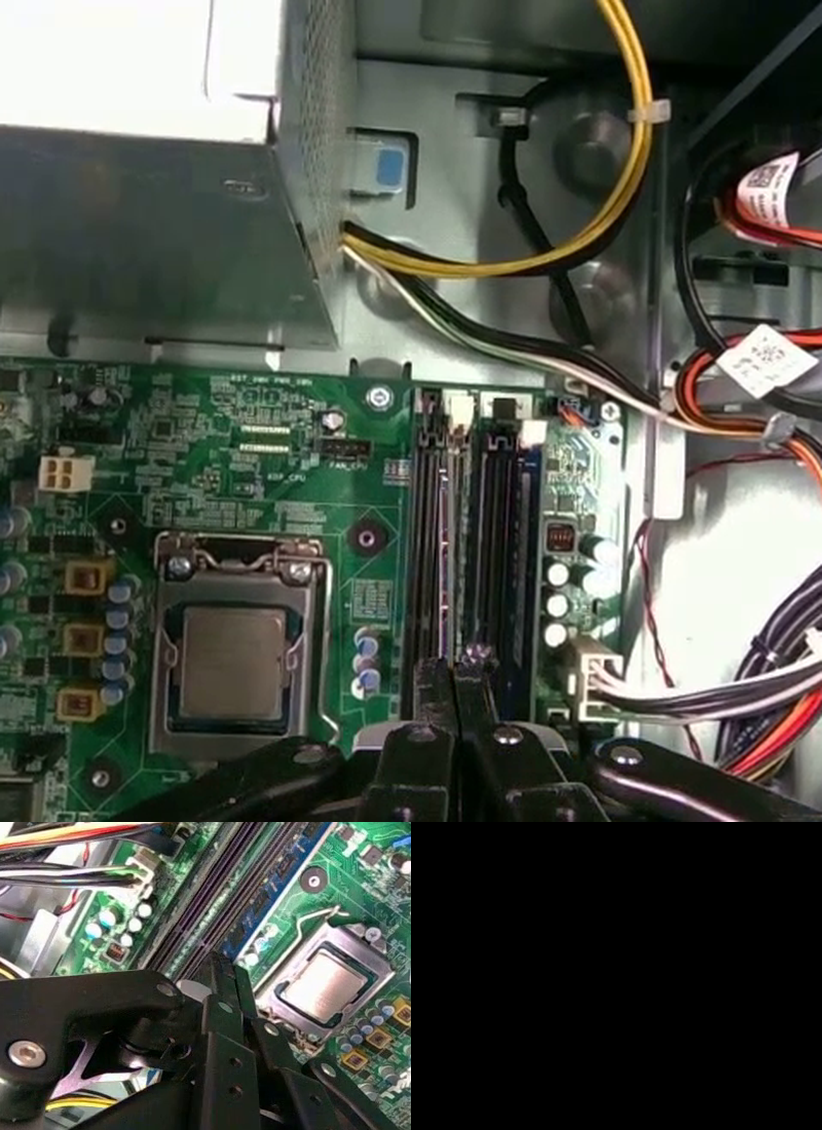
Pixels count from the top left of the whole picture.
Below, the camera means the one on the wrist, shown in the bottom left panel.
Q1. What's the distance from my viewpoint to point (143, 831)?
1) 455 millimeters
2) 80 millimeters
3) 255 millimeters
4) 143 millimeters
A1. 4) 143 millimeters

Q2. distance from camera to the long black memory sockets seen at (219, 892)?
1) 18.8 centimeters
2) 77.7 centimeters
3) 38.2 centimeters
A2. 1) 18.8 centimeters

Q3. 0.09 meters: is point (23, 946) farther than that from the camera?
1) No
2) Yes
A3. 2) Yes

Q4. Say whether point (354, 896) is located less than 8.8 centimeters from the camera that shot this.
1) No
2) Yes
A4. 1) No

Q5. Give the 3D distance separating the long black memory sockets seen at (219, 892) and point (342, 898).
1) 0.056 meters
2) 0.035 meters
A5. 1) 0.056 meters

